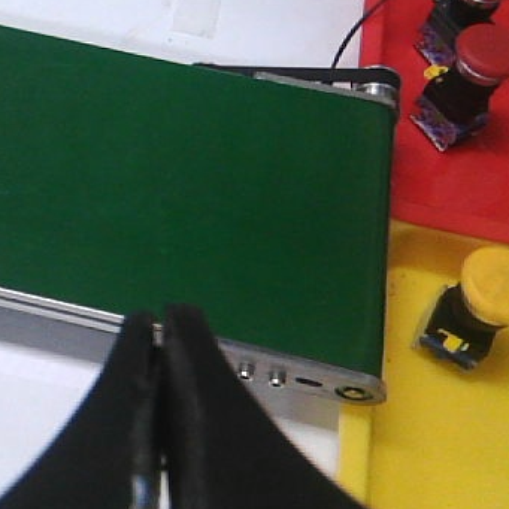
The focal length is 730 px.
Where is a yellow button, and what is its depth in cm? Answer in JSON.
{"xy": [505, 287], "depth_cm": 32.9}
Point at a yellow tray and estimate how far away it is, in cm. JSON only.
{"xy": [494, 451], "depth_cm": 36.4}
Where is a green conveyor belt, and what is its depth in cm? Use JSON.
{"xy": [106, 179], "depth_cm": 35.8}
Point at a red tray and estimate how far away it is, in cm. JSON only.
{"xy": [464, 190], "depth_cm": 44.6}
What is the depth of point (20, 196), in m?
0.350
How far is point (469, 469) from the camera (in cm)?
35.9
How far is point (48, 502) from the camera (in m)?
0.066
